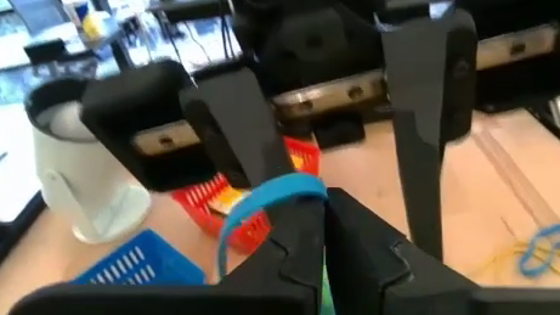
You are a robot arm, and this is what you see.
**how about the point at [38, 200], is it farther than 49 inches from the camera**
No.

**how far away is the point at [537, 159] from the camera in this shot
Measure in inches. Roughly is fine. Use a full sentence.**
Seen from the camera, the point at [537, 159] lies at a depth of 18 inches.

**Would the point at [256, 302] be farther from the viewpoint than the point at [309, 234]?**
No.

**Does the point at [533, 193] or the point at [357, 50] sit farther from the camera? Use a full sentence.**
Comparing how far the point at [533, 193] and the point at [357, 50] are from the camera, the farther is the point at [533, 193].

**How far do you reckon the point at [309, 234] is from the point at [357, 50], in inches? Roughly is fine. Use a full sentence.**
The real-world distance between the point at [309, 234] and the point at [357, 50] is approximately 4 inches.

